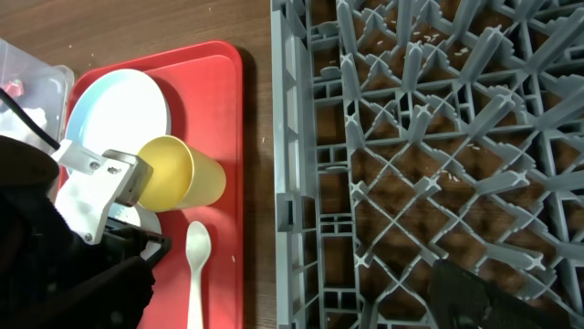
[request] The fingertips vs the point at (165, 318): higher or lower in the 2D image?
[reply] Higher.
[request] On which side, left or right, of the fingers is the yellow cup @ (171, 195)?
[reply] Left.
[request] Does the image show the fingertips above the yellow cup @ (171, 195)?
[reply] No.
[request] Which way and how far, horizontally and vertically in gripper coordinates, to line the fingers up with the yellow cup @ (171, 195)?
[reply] 13.1 cm to the left, 9.5 cm down.
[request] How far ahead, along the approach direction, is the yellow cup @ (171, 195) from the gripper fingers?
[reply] 20.8 cm.
